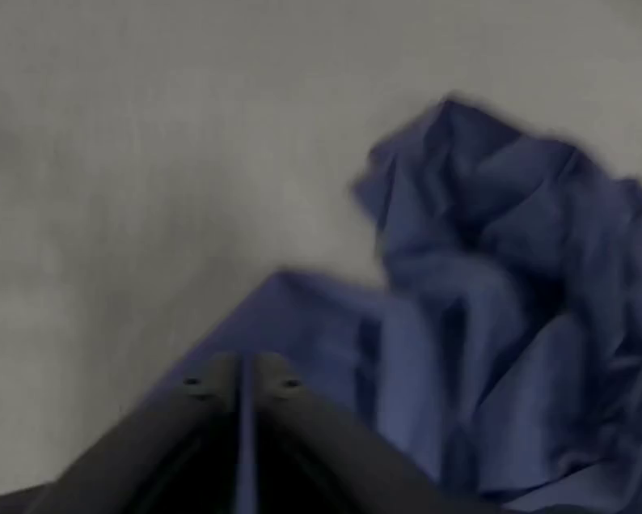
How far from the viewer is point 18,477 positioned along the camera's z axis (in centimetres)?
15.0

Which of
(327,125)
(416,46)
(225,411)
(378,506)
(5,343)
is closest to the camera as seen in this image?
(378,506)

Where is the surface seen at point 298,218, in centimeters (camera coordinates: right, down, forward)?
(-1.2, -2.0, 24.0)

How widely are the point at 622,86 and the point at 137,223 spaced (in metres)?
0.492

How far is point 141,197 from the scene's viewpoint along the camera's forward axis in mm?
219

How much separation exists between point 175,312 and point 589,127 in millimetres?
365

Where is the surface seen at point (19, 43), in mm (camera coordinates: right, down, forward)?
(-203, -137, 238)

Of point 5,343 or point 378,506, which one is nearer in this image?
point 378,506

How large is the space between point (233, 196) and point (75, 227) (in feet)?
0.272

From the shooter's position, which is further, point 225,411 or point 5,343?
point 5,343

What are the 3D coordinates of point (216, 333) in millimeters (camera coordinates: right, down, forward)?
(-43, 33, 192)

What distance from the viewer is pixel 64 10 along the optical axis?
0.857 ft

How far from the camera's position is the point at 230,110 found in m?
0.259

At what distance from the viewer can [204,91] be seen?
0.260 metres

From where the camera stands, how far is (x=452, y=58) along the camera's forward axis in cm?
34.4

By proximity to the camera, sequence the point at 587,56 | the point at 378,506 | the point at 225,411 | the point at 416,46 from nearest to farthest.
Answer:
1. the point at 378,506
2. the point at 225,411
3. the point at 416,46
4. the point at 587,56

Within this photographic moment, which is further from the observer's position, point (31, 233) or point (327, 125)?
point (327, 125)

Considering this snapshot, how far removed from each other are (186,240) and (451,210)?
0.136 meters

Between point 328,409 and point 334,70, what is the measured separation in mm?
263

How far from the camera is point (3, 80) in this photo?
0.727 ft

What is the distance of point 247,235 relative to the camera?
228 mm

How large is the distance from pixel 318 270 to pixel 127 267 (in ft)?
0.305

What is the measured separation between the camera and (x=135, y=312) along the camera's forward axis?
0.640 ft
